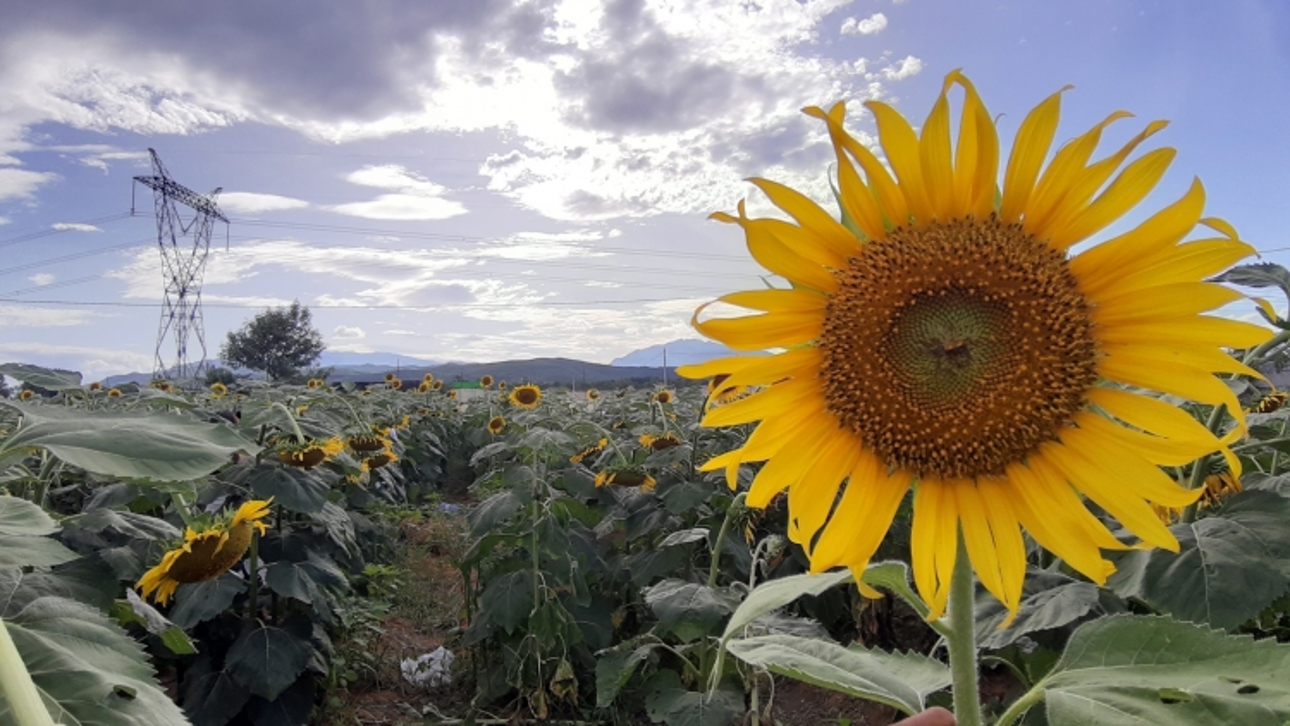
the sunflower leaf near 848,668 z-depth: 59.8 cm
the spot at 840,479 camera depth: 57.8 cm
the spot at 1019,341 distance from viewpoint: 56.0 cm
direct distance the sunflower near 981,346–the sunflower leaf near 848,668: 18.2 cm
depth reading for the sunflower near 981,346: 56.8 cm
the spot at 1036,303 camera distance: 56.1 cm
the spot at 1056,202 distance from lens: 55.8 cm
